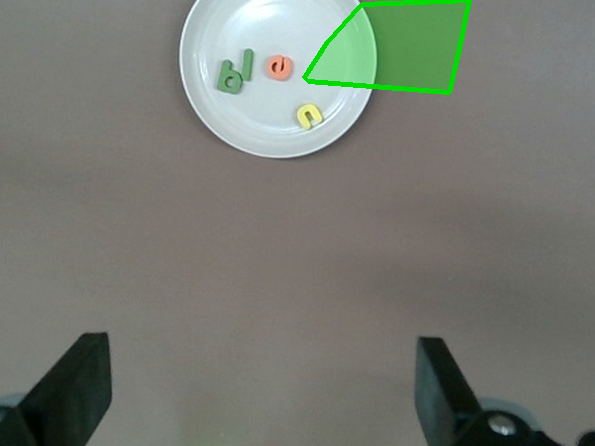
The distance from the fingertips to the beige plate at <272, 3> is 42.7 centimetres.
